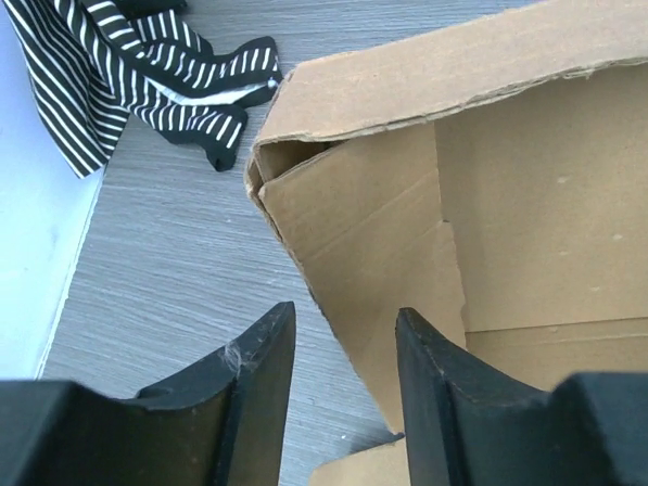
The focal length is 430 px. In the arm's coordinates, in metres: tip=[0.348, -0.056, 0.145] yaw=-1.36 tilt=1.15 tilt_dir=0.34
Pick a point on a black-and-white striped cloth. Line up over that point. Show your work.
Black-and-white striped cloth: at (102, 67)
Going straight down, the gripper lands at: (400, 338)
Offset right in the image ≈ -0.226 m
Offset up in the image ≈ 0.211 m
Image right, in the arm's axes = (cos(yaw), sin(yaw)) = (cos(-1.36), sin(-1.36)) = (0.209, -0.978)
Image up, in the arm's axes = (-sin(yaw), cos(yaw)) = (0.978, 0.209)
Move = offset right × image right + offset up × image up = -0.226 × (0.209, -0.978) + 0.211 × (0.978, 0.209) = (0.159, 0.265) m
New position = tip + move = (0.348, -0.056) + (0.159, 0.265) = (0.507, 0.209) m
Length of the move = √(0.159² + 0.265²) = 0.309 m
Lined up to begin with (within 0.02 m)? 0.309 ≥ 0.02, so no
